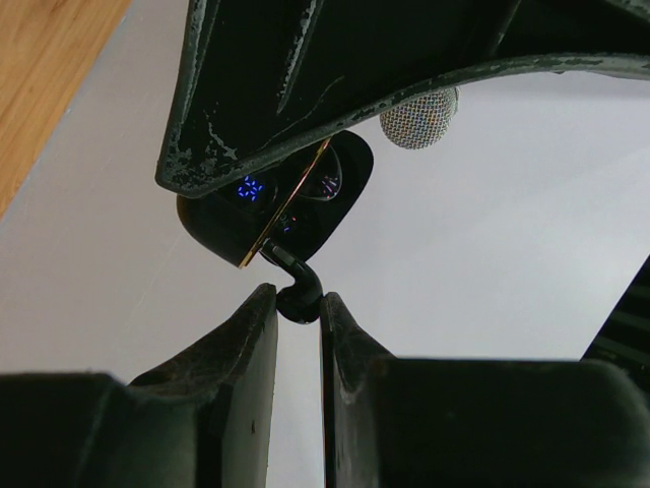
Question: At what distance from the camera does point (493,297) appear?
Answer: around 74 centimetres

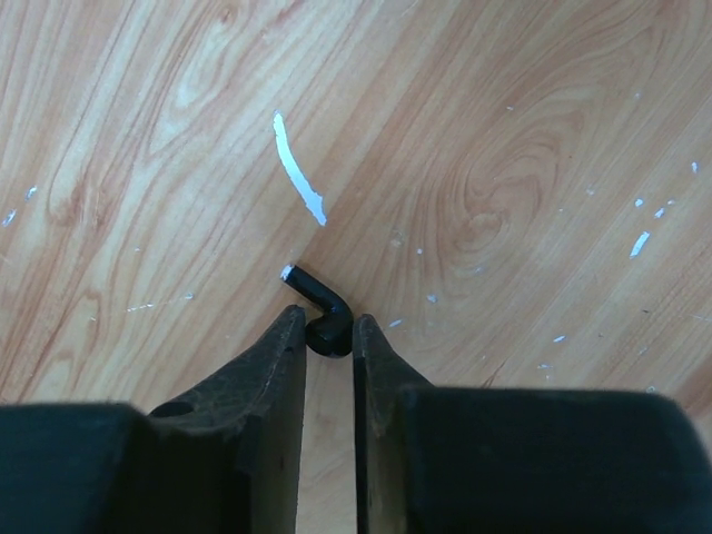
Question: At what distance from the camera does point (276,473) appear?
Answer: around 8 centimetres

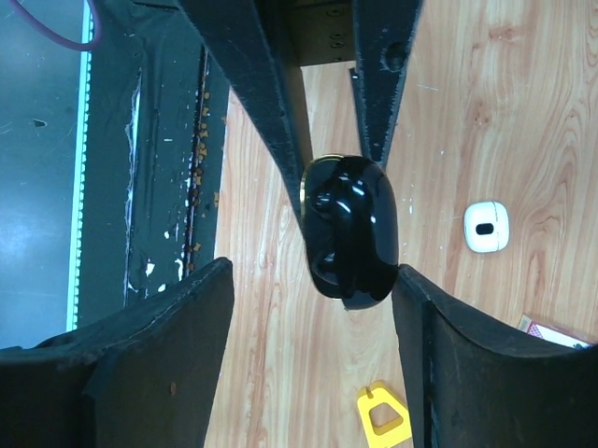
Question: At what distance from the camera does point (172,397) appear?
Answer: around 9 centimetres

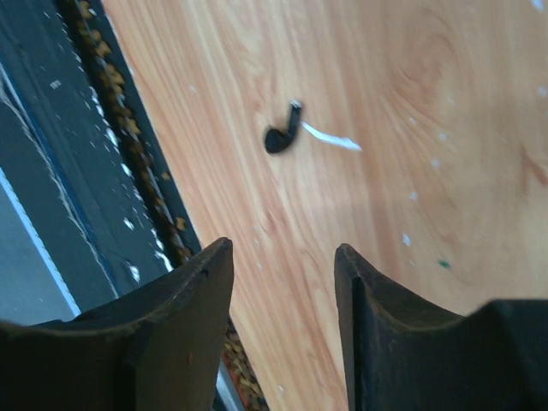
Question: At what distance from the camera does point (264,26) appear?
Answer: around 19 centimetres

